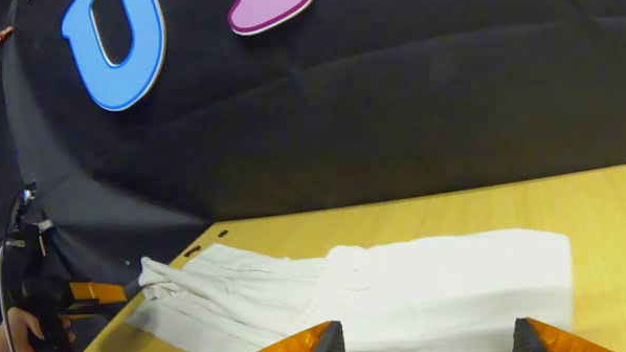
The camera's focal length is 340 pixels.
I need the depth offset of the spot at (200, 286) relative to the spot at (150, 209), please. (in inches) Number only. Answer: -14.1
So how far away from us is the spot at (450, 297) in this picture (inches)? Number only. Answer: 9.9
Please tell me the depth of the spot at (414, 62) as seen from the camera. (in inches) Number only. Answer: 13.9
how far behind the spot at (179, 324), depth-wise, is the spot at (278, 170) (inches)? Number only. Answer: 5.8
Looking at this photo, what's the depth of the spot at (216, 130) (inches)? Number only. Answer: 22.5
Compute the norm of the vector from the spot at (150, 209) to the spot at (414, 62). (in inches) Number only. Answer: 30.5
